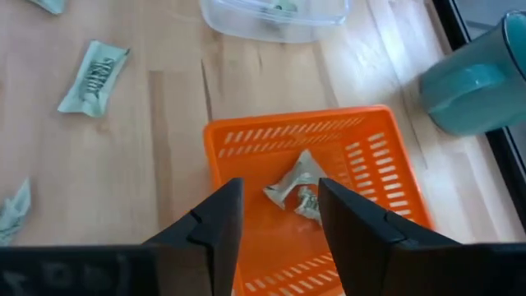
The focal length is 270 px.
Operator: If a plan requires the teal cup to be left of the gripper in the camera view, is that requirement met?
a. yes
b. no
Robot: b
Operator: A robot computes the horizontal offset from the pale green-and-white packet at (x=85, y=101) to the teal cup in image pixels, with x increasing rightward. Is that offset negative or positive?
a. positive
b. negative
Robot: a
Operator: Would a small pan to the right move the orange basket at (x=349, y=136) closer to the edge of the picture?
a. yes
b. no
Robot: b
